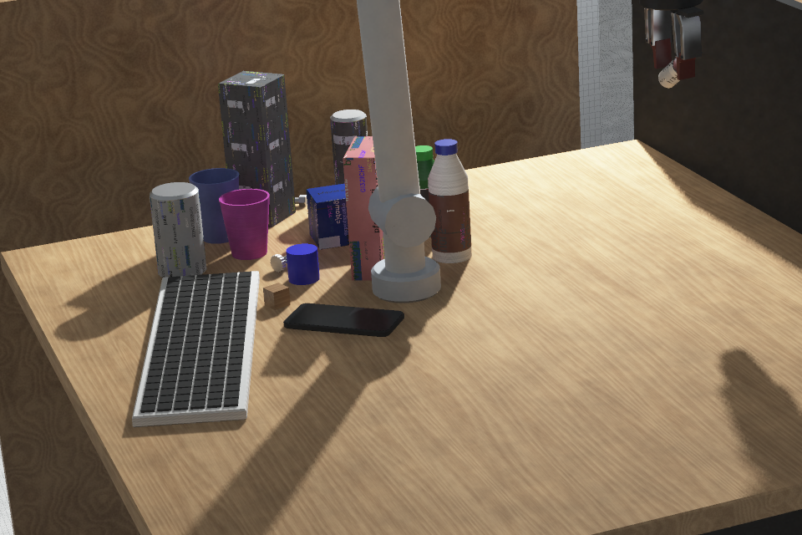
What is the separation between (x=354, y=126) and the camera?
283.8 cm

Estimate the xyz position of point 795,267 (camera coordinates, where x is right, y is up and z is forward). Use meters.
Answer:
(0.516, 0.001, 2.556)

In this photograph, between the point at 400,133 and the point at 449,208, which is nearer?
the point at 400,133

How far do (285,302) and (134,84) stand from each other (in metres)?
0.665

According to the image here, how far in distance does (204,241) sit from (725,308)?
2.525 feet

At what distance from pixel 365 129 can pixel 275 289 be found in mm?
416

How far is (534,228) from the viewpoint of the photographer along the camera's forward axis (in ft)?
9.017

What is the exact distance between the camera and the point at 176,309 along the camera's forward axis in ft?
8.207

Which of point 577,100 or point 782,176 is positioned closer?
point 782,176

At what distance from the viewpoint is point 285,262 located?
104.05 inches

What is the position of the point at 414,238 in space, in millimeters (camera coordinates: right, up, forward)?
(18, 37, 2496)

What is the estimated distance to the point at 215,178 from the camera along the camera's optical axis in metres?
2.791

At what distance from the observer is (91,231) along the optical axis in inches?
121.98

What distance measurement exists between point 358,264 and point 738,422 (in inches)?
25.38

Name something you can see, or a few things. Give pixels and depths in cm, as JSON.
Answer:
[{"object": "box", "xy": [259, 137], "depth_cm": 277.0}]

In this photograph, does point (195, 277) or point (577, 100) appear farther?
point (577, 100)

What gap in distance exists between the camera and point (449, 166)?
8.538ft

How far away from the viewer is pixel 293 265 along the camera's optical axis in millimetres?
2594
